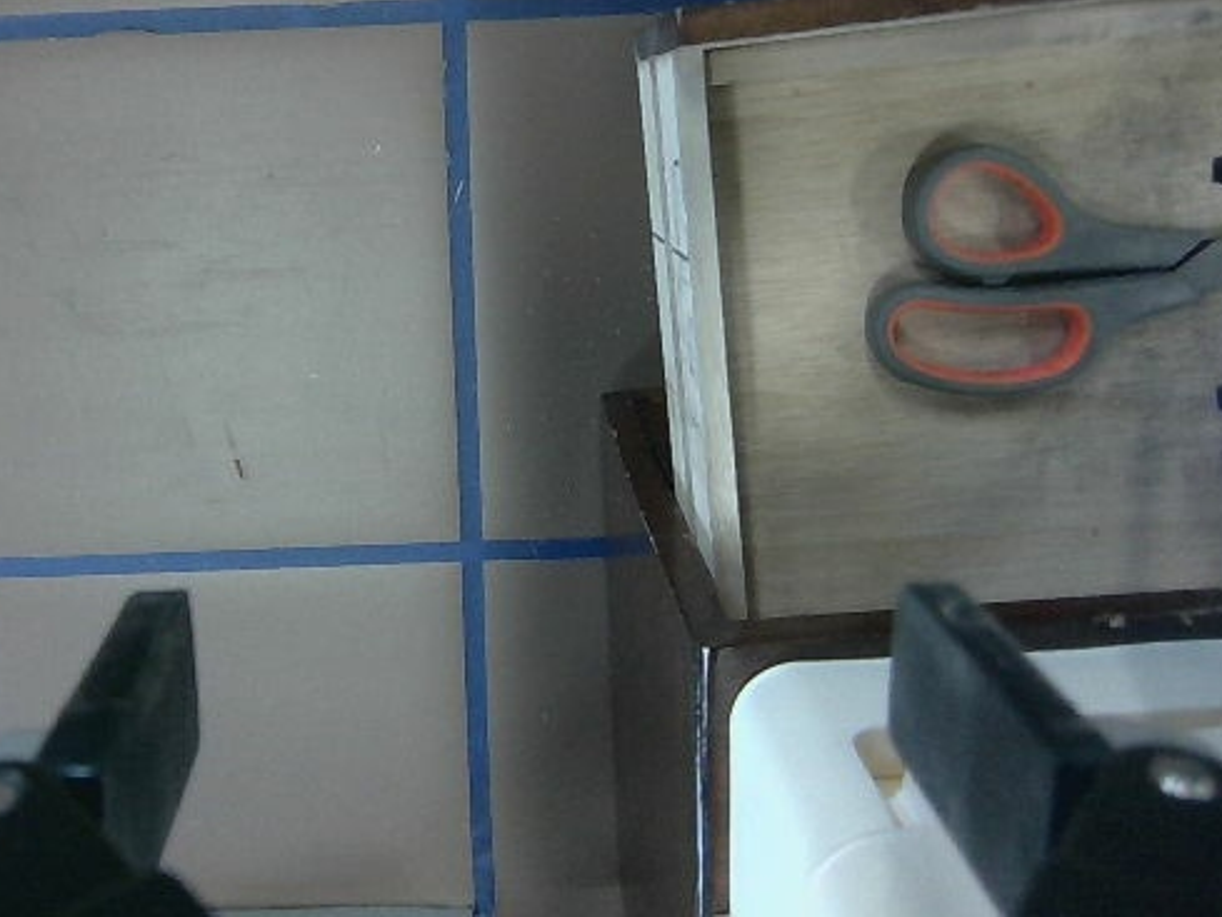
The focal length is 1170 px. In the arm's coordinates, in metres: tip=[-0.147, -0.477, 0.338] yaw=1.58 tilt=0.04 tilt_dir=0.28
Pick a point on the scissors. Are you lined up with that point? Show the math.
Scissors: pixel (1053, 278)
Where the gripper would land: (496, 210)
Offset right in the picture: about 0.172 m
Offset up in the picture: about -0.004 m
Picture right, in the arm's axes = (cos(yaw), sin(yaw)) = (cos(1.58), sin(1.58)) = (-0.009, 1.000)
Picture up, in the arm's axes = (-sin(yaw), cos(yaw)) = (-1.000, -0.009)
Move = offset right * picture right + offset up * picture up = 0.172 * (-0.009, 1.000) + (-0.004) * (-1.000, -0.009) = (0.002, 0.172) m
New position = tip + move = (-0.147, -0.477) + (0.002, 0.172) = (-0.145, -0.305) m
Distance to move = sqrt(0.002^2 + 0.172^2) = 0.172 m
Lined up (within 0.02 m)? 0.172 >= 0.02, so no
